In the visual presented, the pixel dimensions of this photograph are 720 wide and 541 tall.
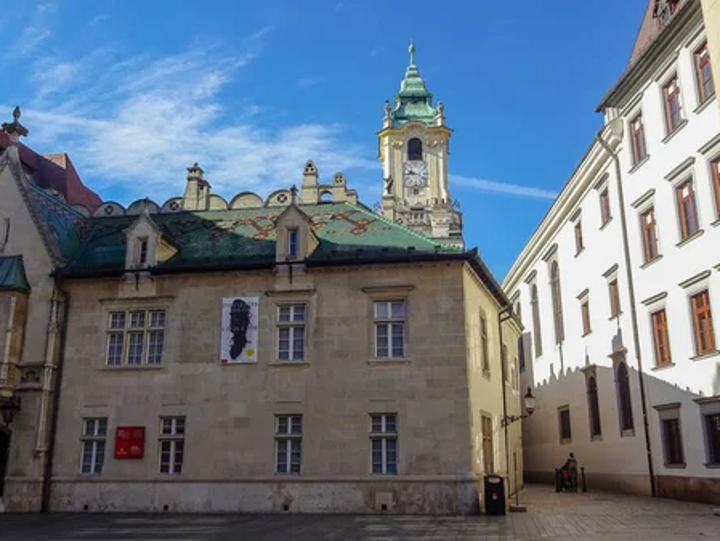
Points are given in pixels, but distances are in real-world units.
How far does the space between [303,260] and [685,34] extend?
1499 cm

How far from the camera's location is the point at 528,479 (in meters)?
41.6

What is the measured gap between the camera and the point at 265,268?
2415cm

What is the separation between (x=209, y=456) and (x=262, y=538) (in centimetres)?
754

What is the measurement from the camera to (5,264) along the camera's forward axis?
994 inches

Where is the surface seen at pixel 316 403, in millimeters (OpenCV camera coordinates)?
(-1378, 4228, 22617)

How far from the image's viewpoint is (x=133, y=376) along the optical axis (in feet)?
78.1

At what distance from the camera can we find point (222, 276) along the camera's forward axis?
24.3 meters

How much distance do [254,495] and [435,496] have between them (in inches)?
220

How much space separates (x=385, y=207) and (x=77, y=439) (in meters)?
14.1

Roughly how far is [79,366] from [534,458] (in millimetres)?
27187

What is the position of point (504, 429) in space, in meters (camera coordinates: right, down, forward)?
(5.68, 6.26, 28.10)

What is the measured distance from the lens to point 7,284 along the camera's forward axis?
24.3m

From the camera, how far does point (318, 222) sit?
26.9 meters

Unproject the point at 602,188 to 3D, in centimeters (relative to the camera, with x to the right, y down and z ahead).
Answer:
(1069, -361, 3153)

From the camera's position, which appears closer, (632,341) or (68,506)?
(68,506)

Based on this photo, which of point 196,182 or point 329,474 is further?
point 196,182

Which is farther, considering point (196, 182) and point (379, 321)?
point (196, 182)

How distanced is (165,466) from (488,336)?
12.3 meters

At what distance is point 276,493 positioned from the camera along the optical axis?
21954mm

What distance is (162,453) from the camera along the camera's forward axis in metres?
23.2
